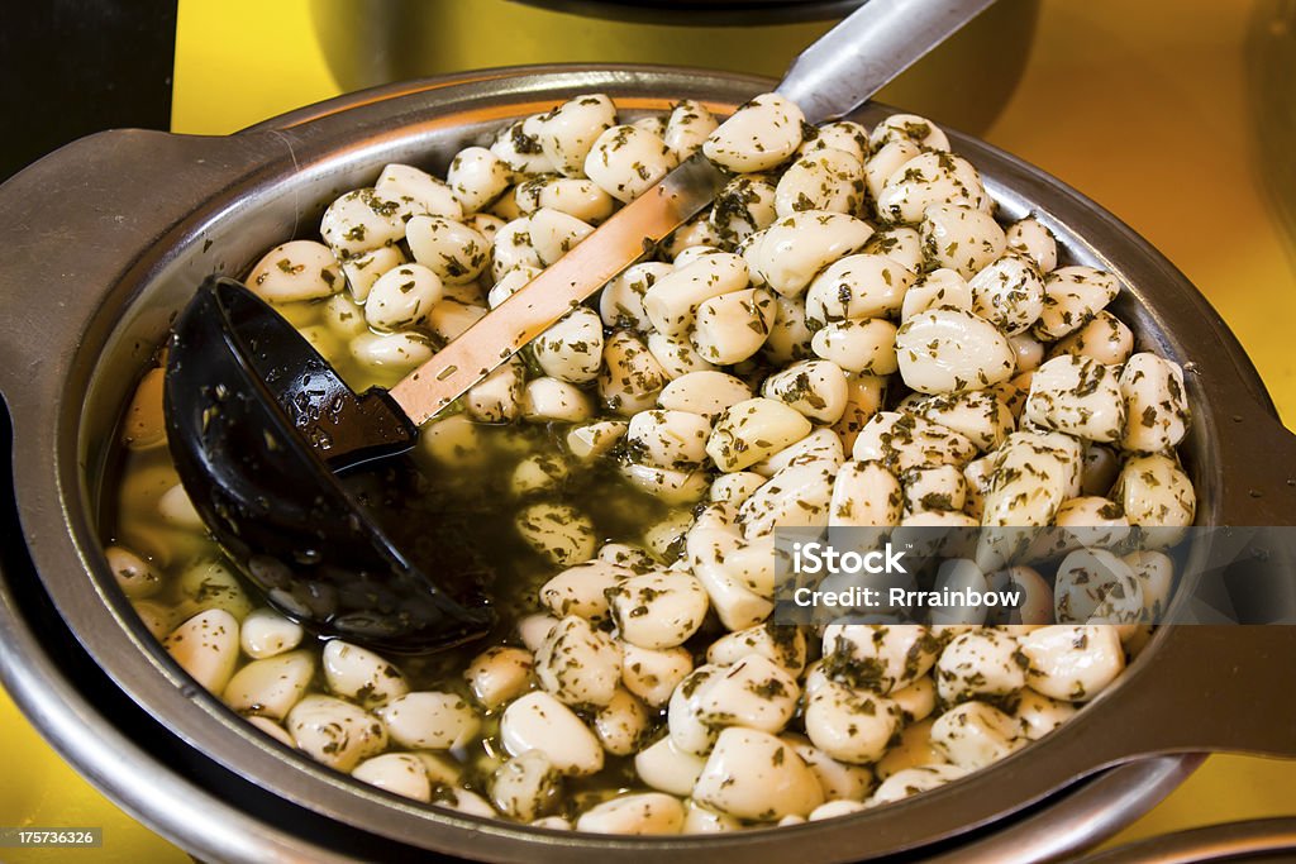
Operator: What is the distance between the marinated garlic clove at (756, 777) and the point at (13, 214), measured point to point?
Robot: 23.3 cm.
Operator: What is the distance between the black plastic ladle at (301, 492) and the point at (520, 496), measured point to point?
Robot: 7.6 cm.
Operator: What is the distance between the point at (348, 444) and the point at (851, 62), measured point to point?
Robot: 17.7 cm.
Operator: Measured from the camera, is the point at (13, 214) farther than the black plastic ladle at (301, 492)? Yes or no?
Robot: Yes.
